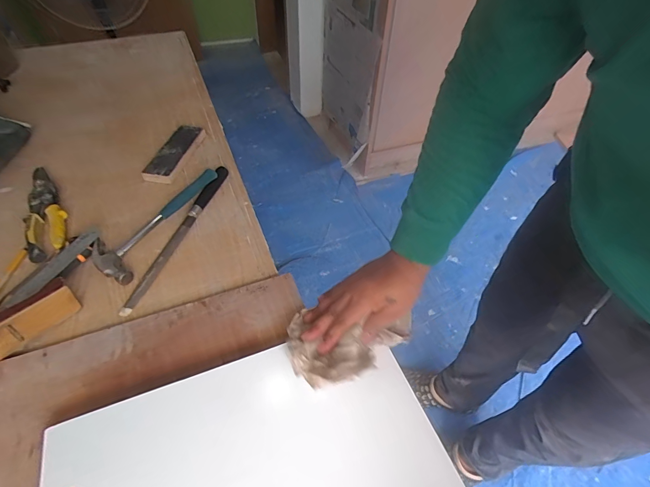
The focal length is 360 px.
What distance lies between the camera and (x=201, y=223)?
63.0 centimetres

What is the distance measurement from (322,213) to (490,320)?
0.90m

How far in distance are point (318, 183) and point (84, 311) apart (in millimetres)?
1215

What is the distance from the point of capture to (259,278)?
0.56 m

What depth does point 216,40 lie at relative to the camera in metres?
2.26

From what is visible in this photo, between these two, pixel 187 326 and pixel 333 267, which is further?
pixel 333 267

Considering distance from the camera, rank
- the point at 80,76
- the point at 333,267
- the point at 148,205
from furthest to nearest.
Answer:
1. the point at 333,267
2. the point at 80,76
3. the point at 148,205

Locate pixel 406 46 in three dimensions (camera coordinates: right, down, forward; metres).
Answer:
(0.298, -0.726, 1.332)

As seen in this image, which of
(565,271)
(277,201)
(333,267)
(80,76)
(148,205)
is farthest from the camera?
(277,201)

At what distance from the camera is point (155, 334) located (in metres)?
0.49

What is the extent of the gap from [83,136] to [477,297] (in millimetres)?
1224

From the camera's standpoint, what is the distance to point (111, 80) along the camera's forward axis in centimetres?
102.0

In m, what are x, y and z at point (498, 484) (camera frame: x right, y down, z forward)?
(0.432, 0.600, 0.904)

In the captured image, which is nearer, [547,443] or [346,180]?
[547,443]

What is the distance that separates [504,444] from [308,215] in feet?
3.35

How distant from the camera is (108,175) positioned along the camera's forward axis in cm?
71.5

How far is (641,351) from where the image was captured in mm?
420

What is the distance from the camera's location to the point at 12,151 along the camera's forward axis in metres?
0.73

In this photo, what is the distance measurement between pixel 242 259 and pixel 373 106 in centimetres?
102.4

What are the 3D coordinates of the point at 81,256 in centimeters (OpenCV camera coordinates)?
(-37.6, 2.0, 56.0)

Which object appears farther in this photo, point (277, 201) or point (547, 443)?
point (277, 201)

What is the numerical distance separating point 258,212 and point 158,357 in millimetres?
1036

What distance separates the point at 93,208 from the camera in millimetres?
653
